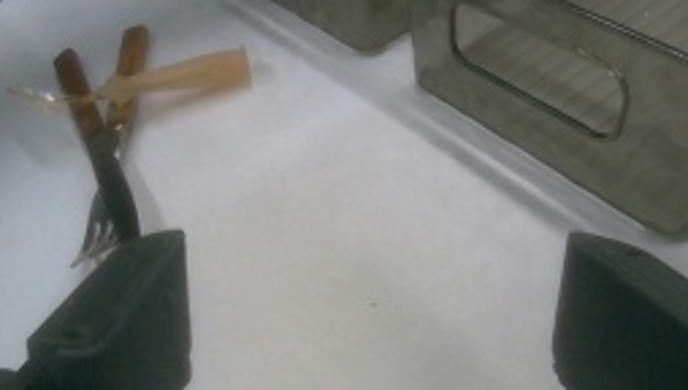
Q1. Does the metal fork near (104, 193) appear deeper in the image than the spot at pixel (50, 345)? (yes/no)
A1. Yes.

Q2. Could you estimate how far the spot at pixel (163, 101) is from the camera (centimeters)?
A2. 33.7 centimeters.

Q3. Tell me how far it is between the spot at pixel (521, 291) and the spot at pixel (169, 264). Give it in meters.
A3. 0.164 meters.

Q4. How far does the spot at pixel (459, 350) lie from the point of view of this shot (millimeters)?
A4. 208 millimeters.

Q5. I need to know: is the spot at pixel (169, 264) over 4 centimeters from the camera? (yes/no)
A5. Yes.

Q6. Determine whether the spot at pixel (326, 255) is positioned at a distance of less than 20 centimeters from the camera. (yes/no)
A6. No.

